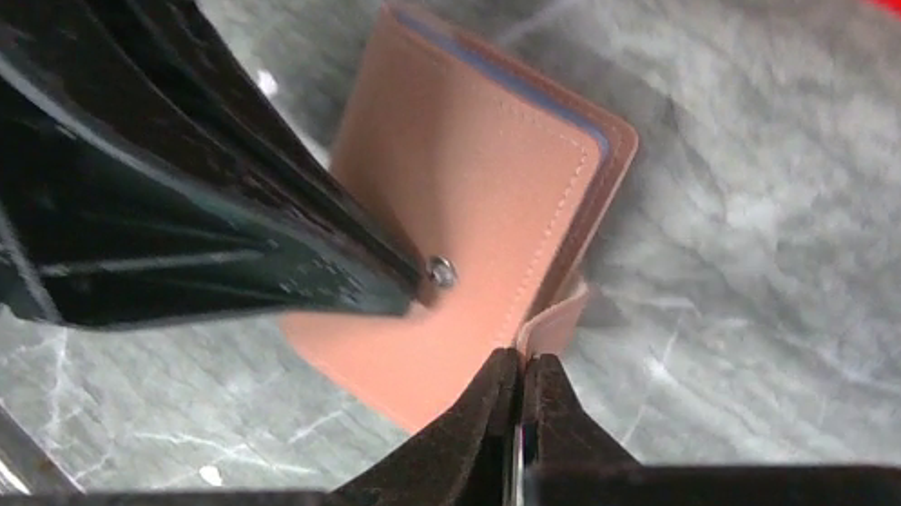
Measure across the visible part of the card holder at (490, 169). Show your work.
True size ≈ 10.5 cm
Edges: (396, 421), (514, 61)
Size in the image = √((514 − 396)² + (421 − 61)²) = 379 px
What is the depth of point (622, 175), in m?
0.176
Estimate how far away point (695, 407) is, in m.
0.197
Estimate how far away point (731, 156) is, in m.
0.174
